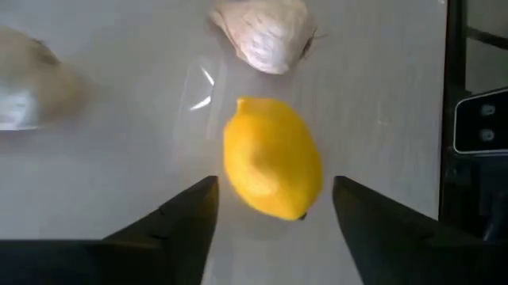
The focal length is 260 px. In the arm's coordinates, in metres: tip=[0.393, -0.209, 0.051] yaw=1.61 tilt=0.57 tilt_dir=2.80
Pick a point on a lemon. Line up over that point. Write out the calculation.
Lemon: pixel (272, 167)
Going straight down, the gripper lands at: (274, 189)
Gap right in the picture ≈ -0.001 m
Gap up in the picture ≈ 0.009 m
Picture right, in the arm's axes = (cos(yaw), sin(yaw)) = (cos(1.61), sin(1.61)) = (-0.039, 0.999)
Picture up, in the arm's axes = (-sin(yaw), cos(yaw)) = (-0.999, -0.039)
Move = gap right × picture right + gap up × picture up = -0.001 × (-0.039, 0.999) + 0.009 × (-0.999, -0.039) = (-0.009, -0.001) m
Goal = tip + move = (0.393, -0.209) + (-0.009, -0.001) = (0.384, -0.210) m
Length of the move = √((-0.009)² + (-0.001)²) = 0.009 m
Already lined up (within 0.02 m)? 0.009 < 0.02, so yes
